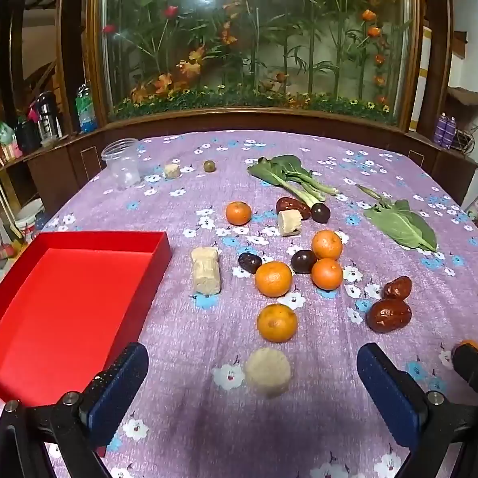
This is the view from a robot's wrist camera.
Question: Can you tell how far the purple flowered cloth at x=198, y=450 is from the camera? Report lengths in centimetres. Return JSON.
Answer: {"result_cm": 14.3}

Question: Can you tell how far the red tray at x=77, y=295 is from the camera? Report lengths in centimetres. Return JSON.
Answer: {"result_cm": 23.5}

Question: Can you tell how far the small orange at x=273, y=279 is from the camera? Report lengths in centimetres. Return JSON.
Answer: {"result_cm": 23.0}

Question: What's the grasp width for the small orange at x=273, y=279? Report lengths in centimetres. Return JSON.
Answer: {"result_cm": 3.5}

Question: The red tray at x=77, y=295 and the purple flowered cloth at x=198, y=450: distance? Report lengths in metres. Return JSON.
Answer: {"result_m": 0.215}

